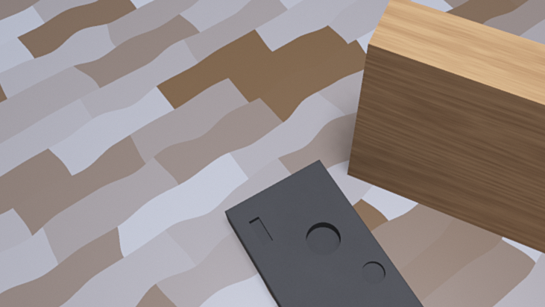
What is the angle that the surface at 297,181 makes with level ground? 0°
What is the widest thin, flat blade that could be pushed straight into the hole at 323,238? 18 millimetres
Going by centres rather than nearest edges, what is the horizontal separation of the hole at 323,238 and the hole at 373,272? 31 millimetres
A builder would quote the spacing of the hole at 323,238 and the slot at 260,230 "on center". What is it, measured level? 33 millimetres
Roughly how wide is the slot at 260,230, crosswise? 6 millimetres
